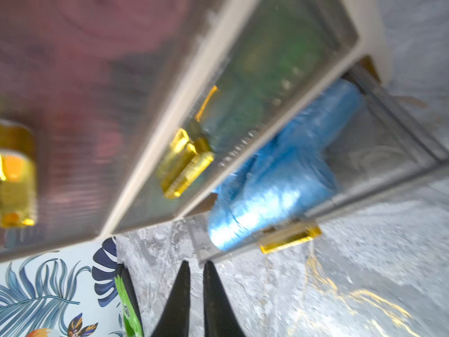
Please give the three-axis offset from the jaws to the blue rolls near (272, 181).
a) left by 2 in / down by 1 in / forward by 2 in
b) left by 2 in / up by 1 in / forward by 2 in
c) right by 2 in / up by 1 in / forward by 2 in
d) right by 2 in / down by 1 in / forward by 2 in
c)
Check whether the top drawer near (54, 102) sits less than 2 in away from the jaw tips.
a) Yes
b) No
b)
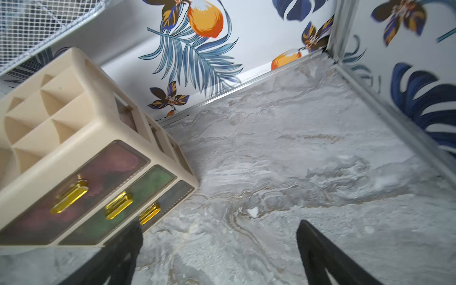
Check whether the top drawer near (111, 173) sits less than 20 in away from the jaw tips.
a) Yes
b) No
a)
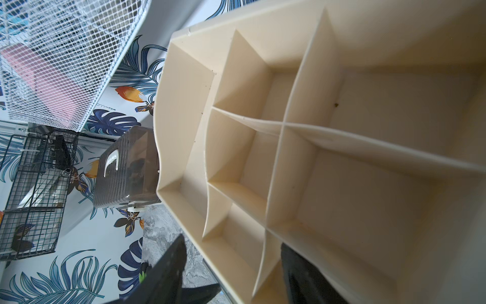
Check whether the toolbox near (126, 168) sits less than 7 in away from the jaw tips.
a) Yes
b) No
b)
